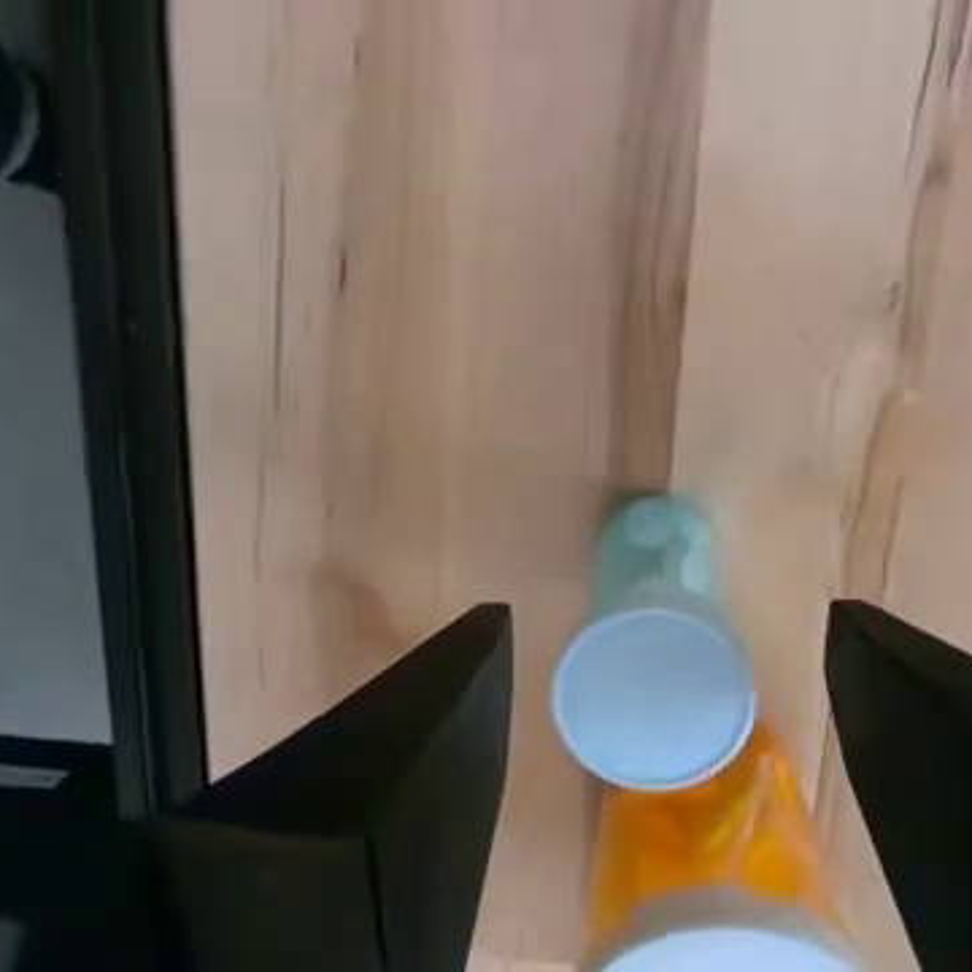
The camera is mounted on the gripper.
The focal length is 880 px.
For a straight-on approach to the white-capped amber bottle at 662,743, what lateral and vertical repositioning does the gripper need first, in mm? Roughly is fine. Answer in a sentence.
The planar move that aligns the end effector with the white-capped amber bottle at 662,743 is 1 mm to the left and 25 mm down.
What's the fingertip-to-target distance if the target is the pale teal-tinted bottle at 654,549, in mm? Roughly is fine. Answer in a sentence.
The separation between the fingertips and the pale teal-tinted bottle at 654,549 measures 51 mm.
